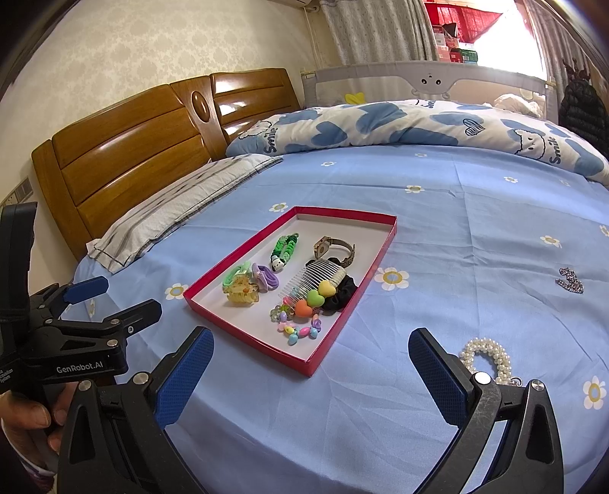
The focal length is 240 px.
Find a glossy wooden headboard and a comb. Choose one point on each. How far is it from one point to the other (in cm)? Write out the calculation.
Glossy wooden headboard: at (174, 124), depth ≈ 85.1 cm
Comb: at (318, 269), depth ≈ 28.8 cm
Offset across the image ≈ 94.4 cm
Depth offset = 85.1 - 28.8 = 56.3 cm
Total distance = √(offset across the image² + depth offset²) = √(94.4² + 56.3²) = 109.9 cm
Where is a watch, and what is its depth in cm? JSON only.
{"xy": [322, 246], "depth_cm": 35.4}
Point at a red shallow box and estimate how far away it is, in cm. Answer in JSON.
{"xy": [371, 232], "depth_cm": 38.7}
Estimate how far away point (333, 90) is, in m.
1.427
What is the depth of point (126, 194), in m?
0.741
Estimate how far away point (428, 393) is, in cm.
16.0
